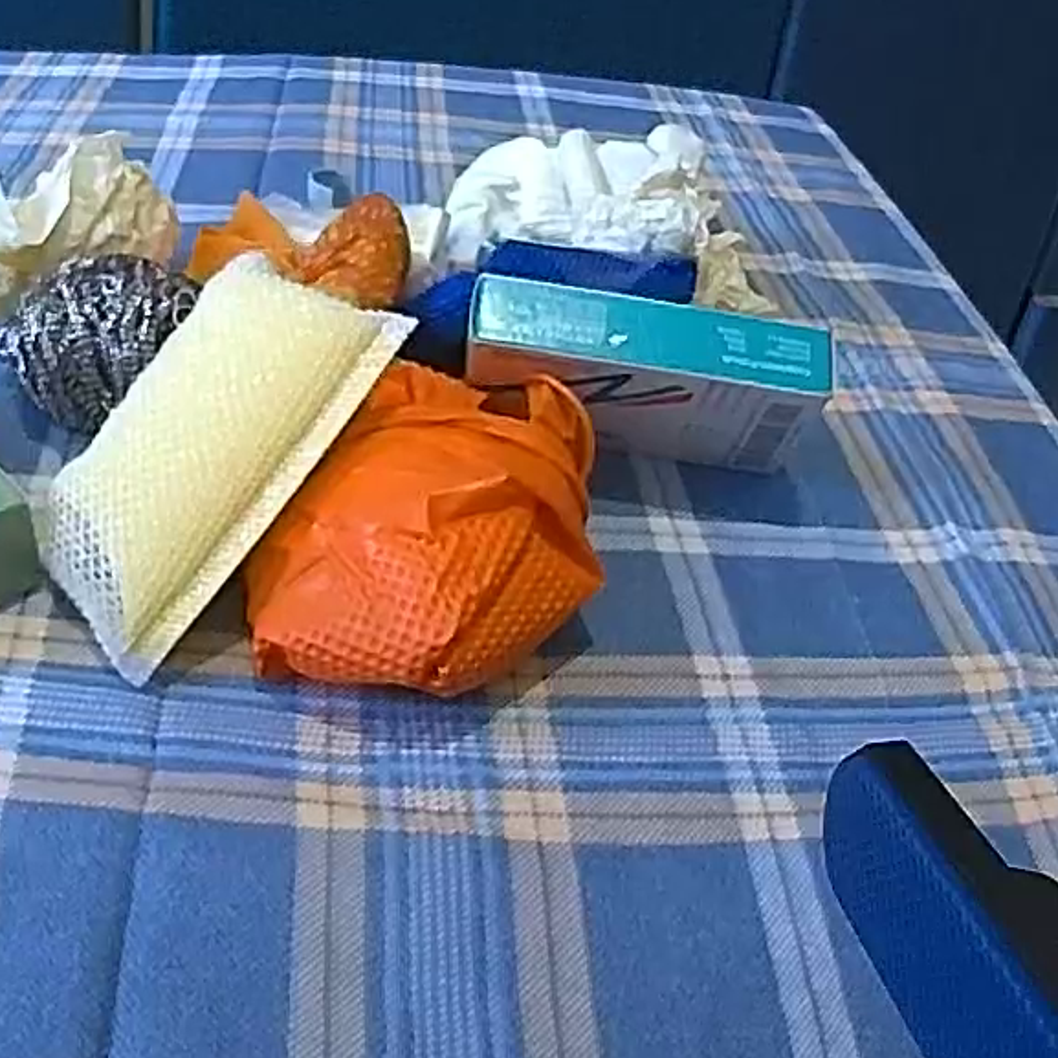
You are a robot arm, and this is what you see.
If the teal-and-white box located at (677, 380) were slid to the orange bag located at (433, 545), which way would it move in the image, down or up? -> down
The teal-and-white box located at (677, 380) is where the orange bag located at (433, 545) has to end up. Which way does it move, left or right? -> right
